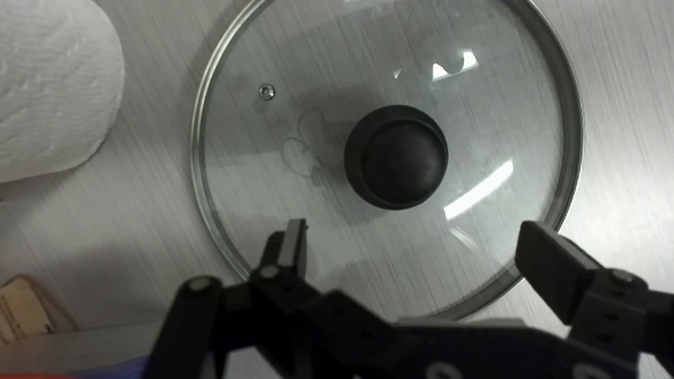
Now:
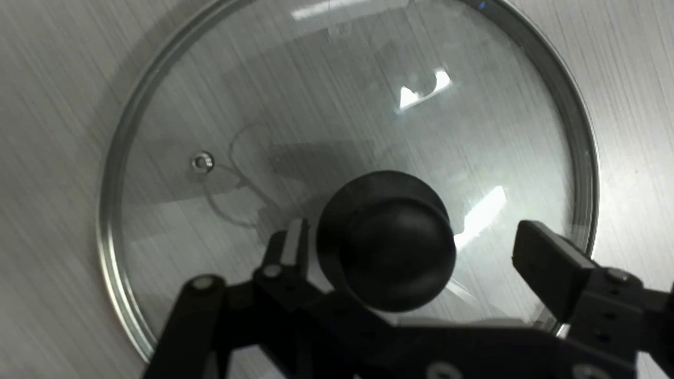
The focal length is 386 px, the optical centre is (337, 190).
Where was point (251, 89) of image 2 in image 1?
[306, 46]
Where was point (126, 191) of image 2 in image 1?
[211, 117]
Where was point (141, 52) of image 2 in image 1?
[230, 16]
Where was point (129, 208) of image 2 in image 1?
[212, 130]
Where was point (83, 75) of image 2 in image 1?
[189, 31]
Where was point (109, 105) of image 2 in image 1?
[205, 53]
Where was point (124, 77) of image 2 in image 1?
[217, 33]
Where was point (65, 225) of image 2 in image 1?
[168, 139]
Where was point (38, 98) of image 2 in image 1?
[158, 46]
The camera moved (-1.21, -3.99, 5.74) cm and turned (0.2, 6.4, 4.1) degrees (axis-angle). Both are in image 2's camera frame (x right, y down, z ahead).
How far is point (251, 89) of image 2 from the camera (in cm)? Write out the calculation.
Match in image 1: (306, 46)
Lens distortion: small
With the camera's turn undone = (306, 46) rotated by (-0.2, -6.4, -4.1) degrees = (252, 49)
Disparity in y = 49 - 89 = -40 px
Pixels from centre = 49 - 190 = -141 px
Depth = (focal length * move down - pixels from centre * move ahead) / disparity = (386 * (-3.99) - (-141) * 5.74) / (-40) = (-1540.14 - (-809.34)) / (-40) = -730.8 / (-40) = 18.3 cm
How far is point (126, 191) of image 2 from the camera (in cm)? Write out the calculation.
Match in image 1: (211, 117)
Lens distortion: small
With the camera's turn undone = (211, 117) rotated by (-0.2, -6.4, -4.1) degrees = (156, 126)
Disparity in y = 126 - 191 = -65 px
Pixels from centre = 126 - 190 = -64 px
Depth = (focal length * move down - pixels from centre * move ahead) / disparity = (386 * (-3.99) - (-64) * 5.74) / (-65) = (-1540.14 - (-367.36)) / (-65) = -1172.78 / (-65) = 18.0 cm
